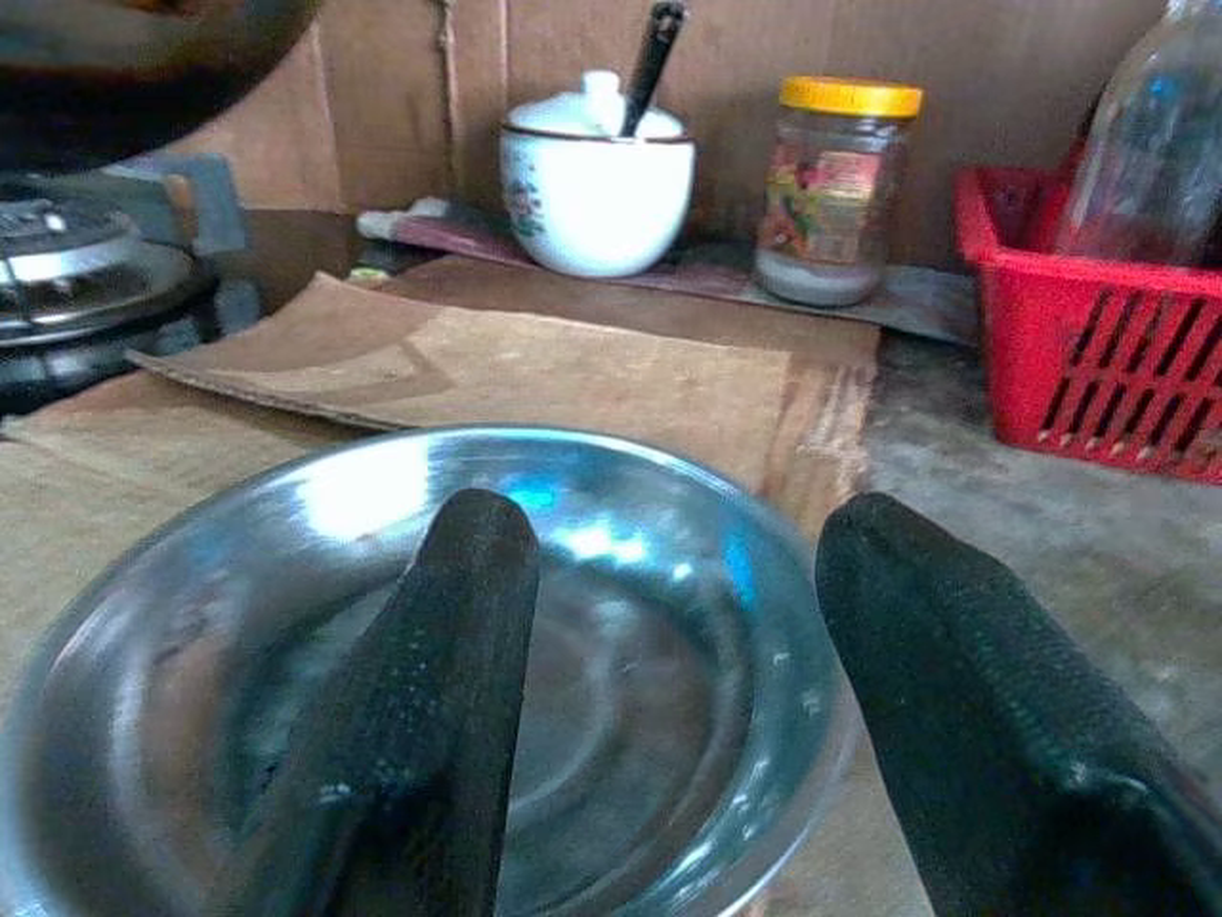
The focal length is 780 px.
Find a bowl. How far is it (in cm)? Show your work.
Position in the image: (596, 205)
Opposite edges: (504, 197), (685, 209)
Span in the image = sqrt((685 - 504)^2 + (209 - 197)^2) = 181 px
Real span ≈ 10.8 cm
Depth = focal length * real span / span in the image = 780 * 10.8 / 181 = 46.5 cm
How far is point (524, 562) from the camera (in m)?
0.091
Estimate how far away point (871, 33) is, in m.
0.450
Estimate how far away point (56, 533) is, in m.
0.224
